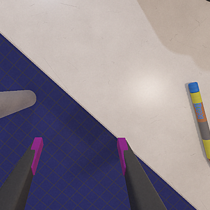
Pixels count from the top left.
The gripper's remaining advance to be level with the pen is 6.3 cm.
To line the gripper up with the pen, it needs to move 15.2 cm to the right.
